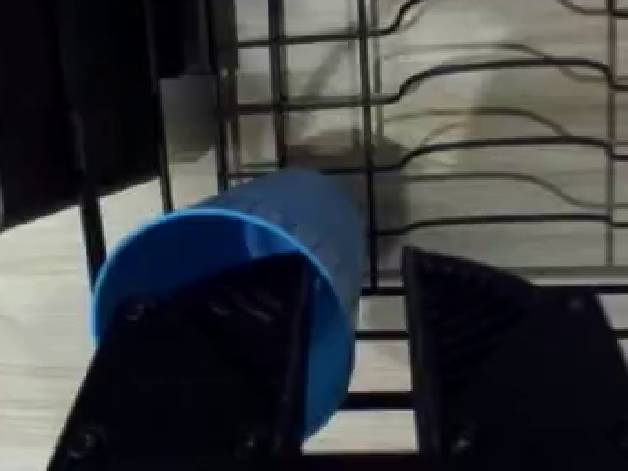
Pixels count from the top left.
(1) How far off is point (239, 139) from whoever took this picture? (in cm) Answer in JSON.
Solution: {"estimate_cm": 30.2}
(2) Is the separation between point (64, 350) and the camera under 70 cm? Answer in JSON.
Solution: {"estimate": true}
(3) depth of point (496, 195)
(in cm) Answer in JSON.
Solution: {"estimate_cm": 28.8}
(4) i need the depth for point (450, 171)
(in cm) Answer in JSON.
Solution: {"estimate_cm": 28.9}
(5) So how far away from us is point (352, 57) in this picture? (in cm) Answer in JSON.
Solution: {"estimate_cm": 28.6}
(6) distance camera point (332, 86)
(in cm) Answer in JSON.
Solution: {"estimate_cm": 29.0}
